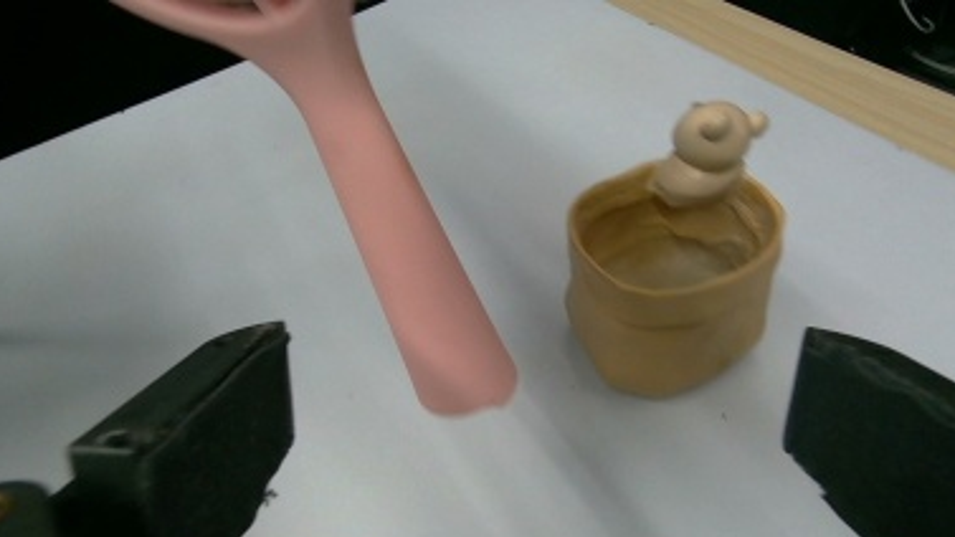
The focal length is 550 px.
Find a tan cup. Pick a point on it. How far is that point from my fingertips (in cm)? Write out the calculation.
Where the fingertips would meet: pixel (526, 336), depth ≈ 11.2 cm
Tan cup: pixel (664, 297), depth ≈ 18.3 cm
Ahead = object depth - fingertip depth = 18.3 - 11.2 = 7.1 cm
Right of the fingertips ≈ 5.2 cm
Down from the fingertips ≈ -0.9 cm
Total distance = sqrt(ahead^2 + right^2 + down^2) = sqrt(7.1^2 + 5.2^2 + (-0.9)^2) = 8.8 cm
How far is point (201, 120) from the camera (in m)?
0.425
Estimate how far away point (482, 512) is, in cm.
22.4
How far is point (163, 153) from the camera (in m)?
0.404
